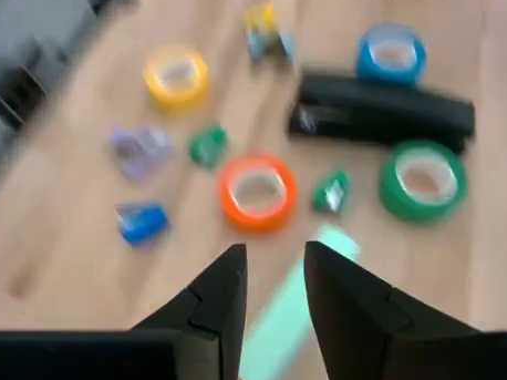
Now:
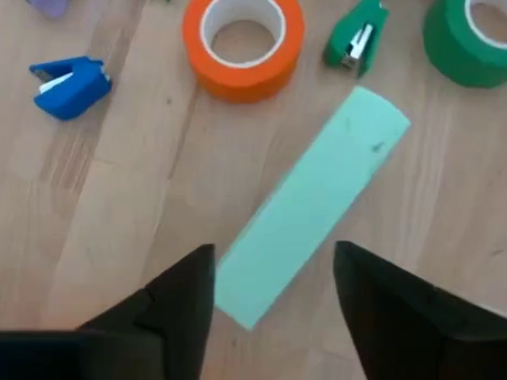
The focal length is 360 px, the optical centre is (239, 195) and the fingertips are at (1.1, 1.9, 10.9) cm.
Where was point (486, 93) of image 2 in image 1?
[425, 228]
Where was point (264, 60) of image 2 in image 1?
[271, 210]
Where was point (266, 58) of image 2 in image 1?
[273, 208]
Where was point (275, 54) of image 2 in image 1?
[278, 206]
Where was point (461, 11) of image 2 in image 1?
[395, 180]
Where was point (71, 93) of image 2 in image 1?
[145, 229]
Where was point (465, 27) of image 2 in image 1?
[399, 188]
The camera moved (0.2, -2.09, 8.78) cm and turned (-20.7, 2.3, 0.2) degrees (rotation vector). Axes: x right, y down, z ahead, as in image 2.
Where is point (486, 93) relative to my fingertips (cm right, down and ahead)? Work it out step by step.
Match in image 1: (425, 228)
Lens distortion: small
Without the rotation = (425, 228) rotated by (20.7, -2.3, -0.2) degrees = (413, 95)
Parallax in x = 413 - 486 = -73 px
Pixels from centre = 413 - 239 = 174 px
Depth = (focal length · move right - pixels from centre · move ahead) / parallax = (360 · 0.2 - 174 · 8.78) / (-73) = (72 - 1527.72) / (-73) = -1455.72 / (-73) = 19.9 cm
Right of the camera ≈ 13.9 cm
Down from the camera ≈ -5.7 cm
From the fingertips = (right, down, depth) - fingertips = (13.9, -5.7, 19.9) - (1.1, 1.9, 10.9) = (12.8, -7.6, 9.0) cm
Is that point where the fingertips would close? no
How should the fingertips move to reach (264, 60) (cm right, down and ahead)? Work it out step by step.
Match in image 1: (271, 210)
Lens distortion: small
Without the rotation = (271, 210) rotated by (20.7, -2.3, -0.2) degrees = (257, 76)
Parallax in y = 76 - 60 = 16 px
Pixels from centre = 76 - 195 = -119 px
Depth = (focal length · move down - pixels from centre · move ahead) / parallax = (360 · (-2.09) - (-119) · 8.78) / 16 = (-752.4 - (-1044.82)) / 16 = 292.42 / 16 = 18.3 cm
Right of the camera = (x - centre x) · depth / focal length = (264 - 239) · 18.3 / 360 = 1.3 cm
Down from the camera = (y - centre y) · depth / focal length = (60 - 195) · 18.3 / 360 = -6.9 cm
From the fingertips = (right, down, depth) - fingertips = (1.3, -6.9, 18.3) - (1.1, 1.9, 10.9) = (0.2, -8.8, 7.4) cm
Is that point where the fingertips would close? no
